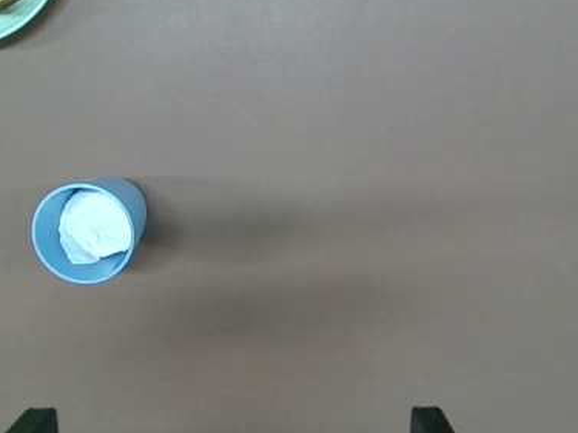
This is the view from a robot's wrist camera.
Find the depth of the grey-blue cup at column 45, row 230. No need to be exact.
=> About 0.47 m from the camera.
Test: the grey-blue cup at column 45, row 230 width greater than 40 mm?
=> yes
